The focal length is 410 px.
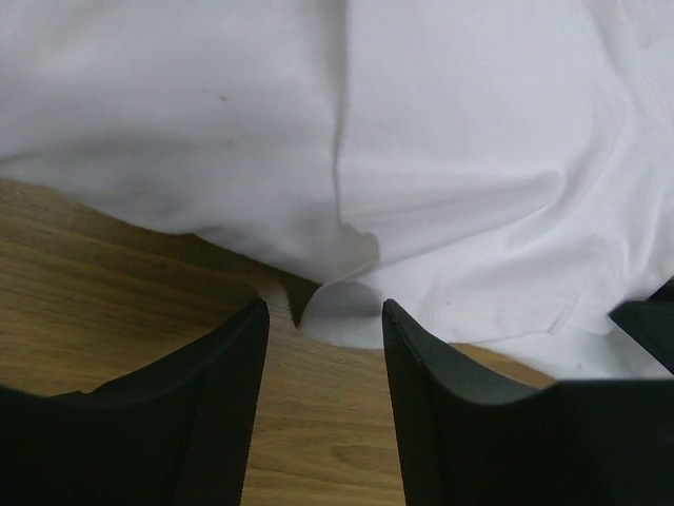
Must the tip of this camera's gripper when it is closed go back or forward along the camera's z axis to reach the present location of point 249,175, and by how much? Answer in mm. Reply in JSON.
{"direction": "back", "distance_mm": 26}

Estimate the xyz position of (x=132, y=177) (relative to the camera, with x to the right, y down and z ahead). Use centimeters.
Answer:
(-5.7, -2.2, 11.3)

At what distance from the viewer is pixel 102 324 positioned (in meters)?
0.13

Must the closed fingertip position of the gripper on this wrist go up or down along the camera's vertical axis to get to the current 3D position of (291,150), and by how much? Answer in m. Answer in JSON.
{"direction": "up", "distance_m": 0.051}

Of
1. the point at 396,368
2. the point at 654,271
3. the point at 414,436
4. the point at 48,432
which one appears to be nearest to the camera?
the point at 48,432

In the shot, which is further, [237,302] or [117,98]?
[237,302]

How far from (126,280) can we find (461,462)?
11.4cm

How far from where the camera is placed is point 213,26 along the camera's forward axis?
0.341 feet

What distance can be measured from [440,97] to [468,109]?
0.01 meters

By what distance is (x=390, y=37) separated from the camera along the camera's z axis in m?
0.12

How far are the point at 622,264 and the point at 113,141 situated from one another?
0.737 feet

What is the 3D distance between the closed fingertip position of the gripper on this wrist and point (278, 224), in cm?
3.6

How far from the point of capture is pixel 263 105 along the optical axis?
0.12 meters

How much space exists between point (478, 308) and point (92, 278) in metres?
0.15

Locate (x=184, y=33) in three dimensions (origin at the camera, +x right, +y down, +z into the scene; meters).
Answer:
(-0.039, -0.057, 0.103)

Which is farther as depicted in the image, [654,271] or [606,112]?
[654,271]

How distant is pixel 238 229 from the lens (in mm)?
130

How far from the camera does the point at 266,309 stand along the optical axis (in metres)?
0.15

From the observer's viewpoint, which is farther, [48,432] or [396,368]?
[396,368]

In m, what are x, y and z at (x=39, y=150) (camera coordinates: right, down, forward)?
(-0.076, -0.027, 0.104)

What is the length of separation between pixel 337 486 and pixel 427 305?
0.358 ft

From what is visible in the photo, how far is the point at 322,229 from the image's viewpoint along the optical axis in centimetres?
13.9

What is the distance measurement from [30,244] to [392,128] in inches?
4.41

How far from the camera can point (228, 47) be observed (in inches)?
4.22

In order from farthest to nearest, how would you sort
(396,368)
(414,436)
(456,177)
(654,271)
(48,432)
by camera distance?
(654,271) > (456,177) > (396,368) > (414,436) > (48,432)

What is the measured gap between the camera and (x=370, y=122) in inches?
4.98

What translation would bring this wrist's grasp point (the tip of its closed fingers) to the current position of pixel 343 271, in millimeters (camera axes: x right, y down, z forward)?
(8, -14, 0)
